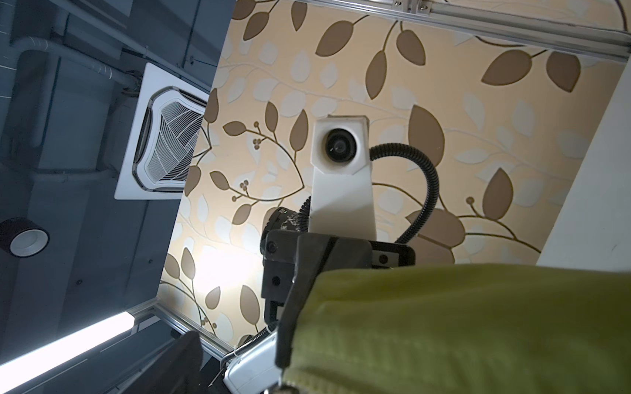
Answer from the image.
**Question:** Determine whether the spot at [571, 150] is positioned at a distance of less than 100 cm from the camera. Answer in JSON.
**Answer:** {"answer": true}

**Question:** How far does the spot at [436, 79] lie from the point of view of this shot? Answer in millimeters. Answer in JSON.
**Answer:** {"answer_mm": 611}

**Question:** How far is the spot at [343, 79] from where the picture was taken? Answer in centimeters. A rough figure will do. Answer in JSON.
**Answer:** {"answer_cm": 68}

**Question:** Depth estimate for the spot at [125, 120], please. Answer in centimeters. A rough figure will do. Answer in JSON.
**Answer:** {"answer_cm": 184}

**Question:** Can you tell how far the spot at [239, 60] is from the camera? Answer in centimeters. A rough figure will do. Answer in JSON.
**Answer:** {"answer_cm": 77}

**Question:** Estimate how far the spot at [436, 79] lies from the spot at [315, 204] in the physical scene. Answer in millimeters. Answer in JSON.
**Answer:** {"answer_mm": 579}

